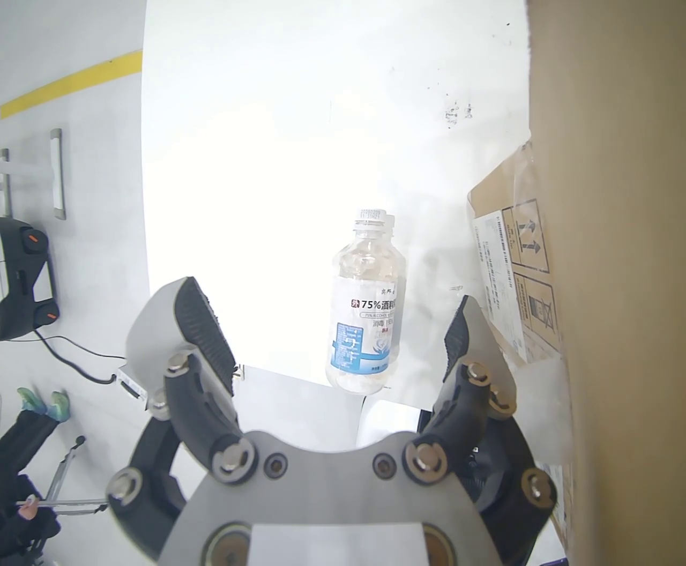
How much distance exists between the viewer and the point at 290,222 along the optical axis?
0.304 m

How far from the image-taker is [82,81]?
3.674ft

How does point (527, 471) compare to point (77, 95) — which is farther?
point (77, 95)

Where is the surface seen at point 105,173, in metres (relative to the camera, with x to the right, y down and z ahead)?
(-1.108, -0.542, 1.171)

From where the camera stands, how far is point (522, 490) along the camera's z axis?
0.060 meters

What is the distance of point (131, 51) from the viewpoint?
102.2 centimetres

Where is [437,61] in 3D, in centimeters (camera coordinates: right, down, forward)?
(9.8, -21.4, 23.2)

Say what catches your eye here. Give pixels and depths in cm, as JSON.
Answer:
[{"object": "white counter", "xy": [321, 107], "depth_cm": 27.0}]

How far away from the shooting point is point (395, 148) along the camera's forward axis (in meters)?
0.257

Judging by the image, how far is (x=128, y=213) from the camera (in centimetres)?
116.9

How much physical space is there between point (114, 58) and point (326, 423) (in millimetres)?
1880

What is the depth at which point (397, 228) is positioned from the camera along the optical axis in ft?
0.886

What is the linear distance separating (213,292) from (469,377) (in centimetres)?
34.4

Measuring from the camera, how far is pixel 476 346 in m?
0.101

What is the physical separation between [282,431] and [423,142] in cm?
120.8

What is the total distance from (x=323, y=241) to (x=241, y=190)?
124 mm

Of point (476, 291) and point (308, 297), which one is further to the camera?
point (308, 297)

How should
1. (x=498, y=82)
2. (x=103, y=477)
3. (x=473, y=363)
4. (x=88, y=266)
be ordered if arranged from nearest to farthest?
(x=473, y=363), (x=498, y=82), (x=88, y=266), (x=103, y=477)
